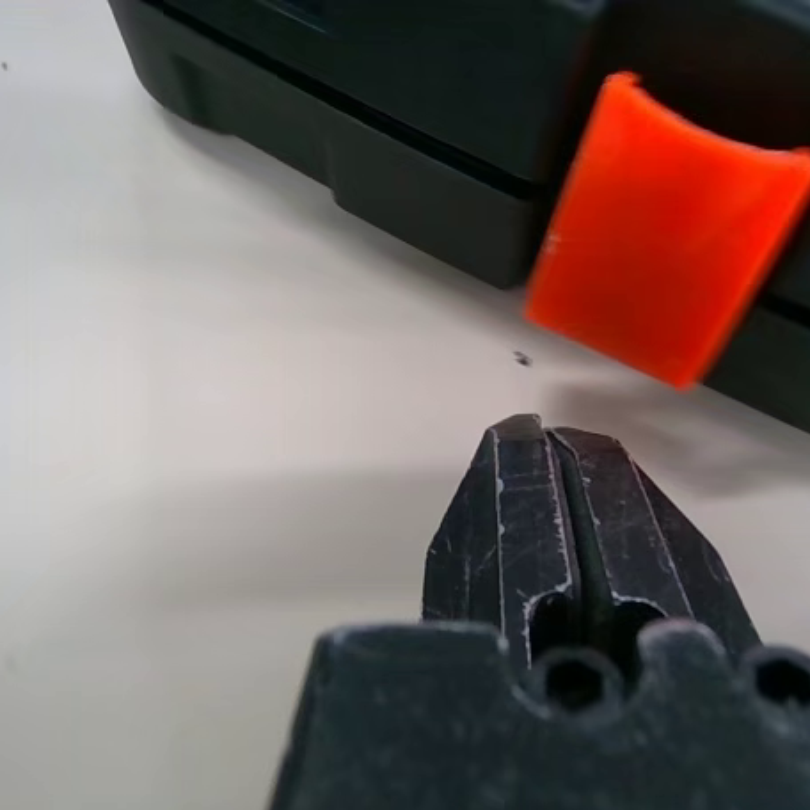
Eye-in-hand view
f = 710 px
Operator: the orange latch at (670, 228), width
Report lengths in inches. Digits only.
Robot: 1.2
